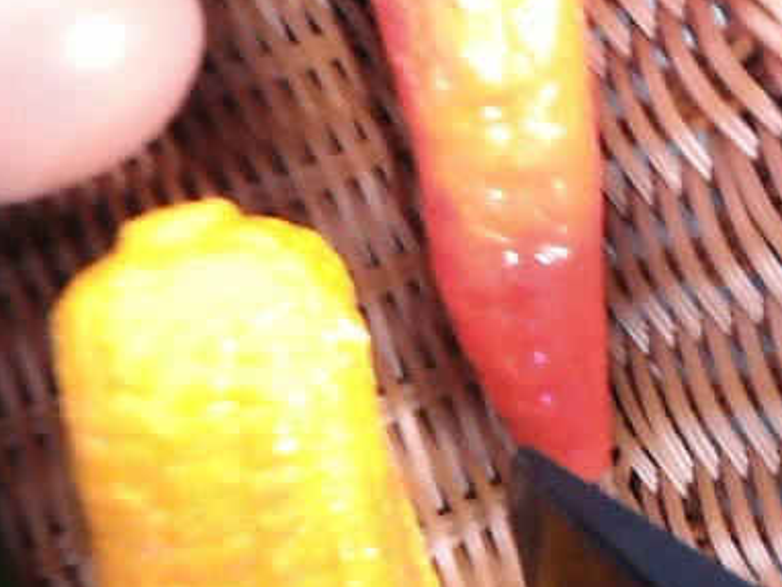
1. If the goal is to get the egg at (x=5, y=50) farther from the photo's vertical midline, should I tap its left or right side?
Right
2. A hand reaching in from which edge of the photo is more likely to knock the corn, left or right?
Left
3. If the corn and the carrot traded places in a tray, with the carrot moving to where the corn is, which way in the image would the carrot move, right or left?
Left
4. Does the egg at (x=5, y=50) come after or before the image centre in a left-to-right scan?
Before
5. Would the carrot have a smaller row number than the corn in an image array where row 0 is the top?
Yes
